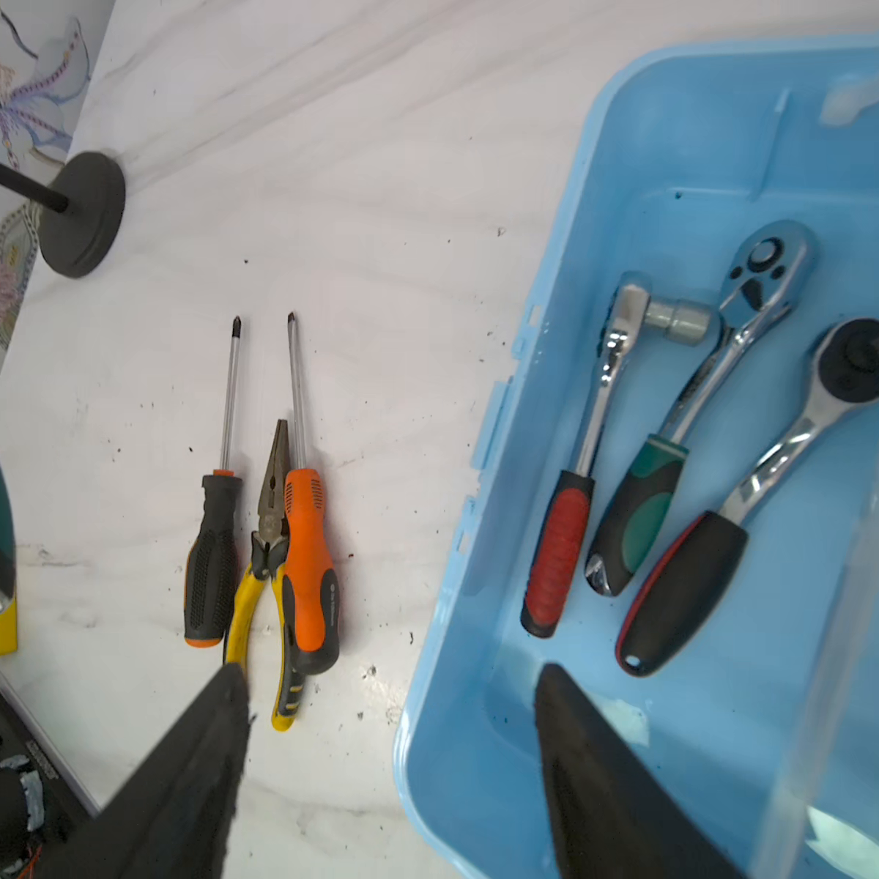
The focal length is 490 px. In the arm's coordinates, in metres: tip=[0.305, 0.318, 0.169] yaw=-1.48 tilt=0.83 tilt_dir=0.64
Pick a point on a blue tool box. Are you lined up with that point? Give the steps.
Blue tool box: pixel (876, 716)
Where the gripper would land if it went straight down: (536, 605)
Gap right in the picture: about 0.108 m
Gap up in the picture: about -0.030 m
Picture right, in the arm's axes = (cos(yaw), sin(yaw)) = (cos(-1.48), sin(-1.48)) = (0.091, -0.996)
Picture up, in the arm's axes = (-sin(yaw), cos(yaw)) = (0.996, 0.091)
Move = gap right * picture right + gap up * picture up = 0.108 * (0.091, -0.996) + (-0.030) * (0.996, 0.091) = (-0.020, -0.110) m
Target = tip + move = (0.305, 0.318) + (-0.020, -0.110) = (0.285, 0.208) m
Length of the move = sqrt((-0.020)^2 + (-0.110)^2) = 0.112 m
Lined up (within 0.02 m)? 0.112 >= 0.02, so no
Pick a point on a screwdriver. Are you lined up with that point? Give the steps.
Screwdriver: pixel (212, 565)
Where the gripper would land if it went straight down: (536, 605)
Gap right in the picture: about -0.188 m
Gap up in the picture: about 0.011 m
Picture right, in the arm's axes = (cos(yaw), sin(yaw)) = (cos(-1.48), sin(-1.48)) = (0.091, -0.996)
Picture up, in the arm's axes = (-sin(yaw), cos(yaw)) = (0.996, 0.091)
Move = gap right * picture right + gap up * picture up = -0.188 * (0.091, -0.996) + 0.011 * (0.996, 0.091) = (-0.006, 0.188) m
Target = tip + move = (0.305, 0.318) + (-0.006, 0.188) = (0.299, 0.506) m
Length of the move = sqrt((-0.006)^2 + 0.188^2) = 0.188 m
Lined up (within 0.02 m)? 0.188 >= 0.02, so no
